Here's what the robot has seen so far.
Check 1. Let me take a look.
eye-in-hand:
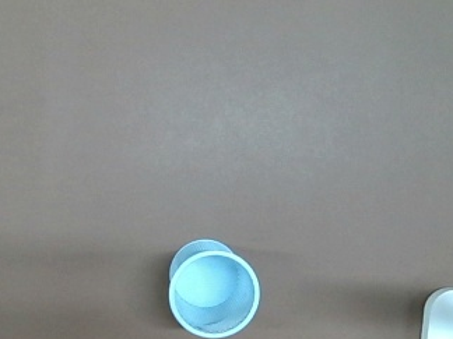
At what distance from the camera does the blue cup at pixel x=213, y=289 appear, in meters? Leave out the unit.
0.614
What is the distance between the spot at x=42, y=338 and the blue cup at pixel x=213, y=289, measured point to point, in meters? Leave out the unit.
0.210
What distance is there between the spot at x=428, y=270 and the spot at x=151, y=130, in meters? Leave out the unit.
0.363
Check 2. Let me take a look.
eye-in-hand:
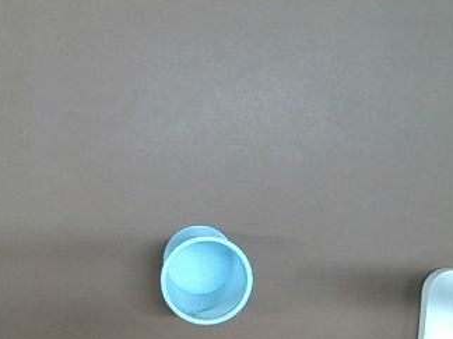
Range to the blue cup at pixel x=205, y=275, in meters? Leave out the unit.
0.609
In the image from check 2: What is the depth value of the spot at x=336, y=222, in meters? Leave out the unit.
0.641
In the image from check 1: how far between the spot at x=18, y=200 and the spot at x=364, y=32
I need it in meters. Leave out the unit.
0.434
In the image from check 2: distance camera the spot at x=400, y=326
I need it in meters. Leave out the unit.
0.652
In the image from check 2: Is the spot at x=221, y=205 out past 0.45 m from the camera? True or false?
true
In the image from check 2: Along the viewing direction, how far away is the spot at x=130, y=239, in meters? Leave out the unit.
0.611
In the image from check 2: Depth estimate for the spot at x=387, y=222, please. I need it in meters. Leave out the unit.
0.649
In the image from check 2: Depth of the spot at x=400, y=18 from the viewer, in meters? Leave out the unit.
0.647
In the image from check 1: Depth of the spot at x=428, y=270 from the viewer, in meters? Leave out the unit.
0.662
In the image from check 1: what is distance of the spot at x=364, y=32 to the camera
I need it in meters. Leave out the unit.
0.653
